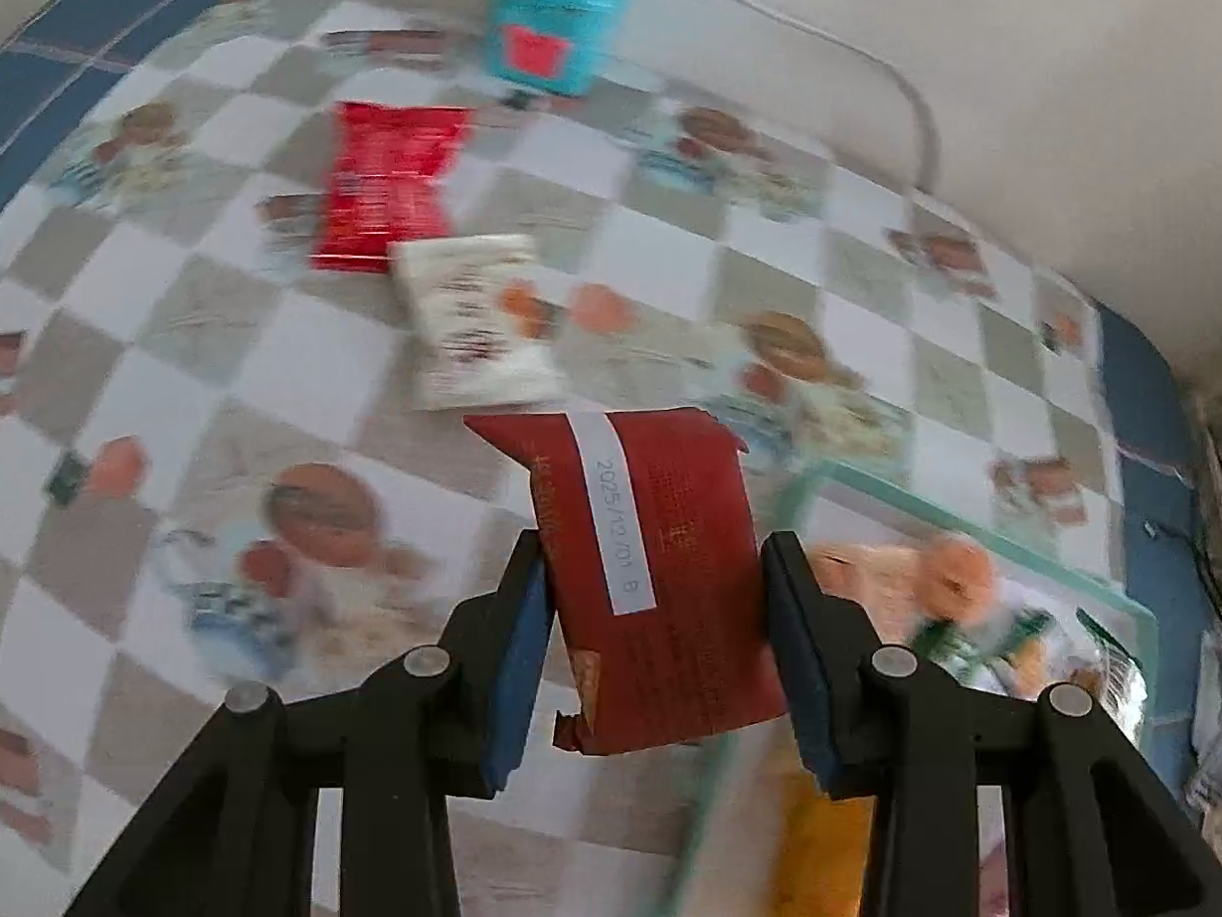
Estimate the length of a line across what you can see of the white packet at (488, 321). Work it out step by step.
Real span ≈ 5.2 cm
Opposite edges: (415, 337), (532, 313)
Span in the image = √((532 − 415)² + (337 − 313)²) = 119 px
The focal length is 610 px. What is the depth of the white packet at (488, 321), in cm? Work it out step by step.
Depth = focal length × real span ÷ span in the image = 610 × 5.2 ÷ 119 = 26.7 cm
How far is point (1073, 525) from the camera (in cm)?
33.4
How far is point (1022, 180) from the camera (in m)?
0.412
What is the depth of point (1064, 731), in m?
0.055
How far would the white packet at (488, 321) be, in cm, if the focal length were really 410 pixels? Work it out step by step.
Depth = focal length × real span ÷ span in the image = 410 × 5.2 ÷ 119 = 17.9 cm
